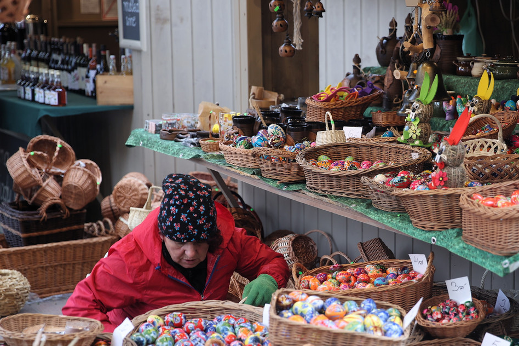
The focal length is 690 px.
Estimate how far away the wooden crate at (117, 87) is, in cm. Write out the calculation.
Edge pixels: (96, 89), (133, 89)
Physical span ≈ 30.2 cm
Apparent span = 133 - 96 = 37 px
Distance from the camera = focal length · physical span / apparent span = 690 · 30.2 / 37 = 563.2 cm
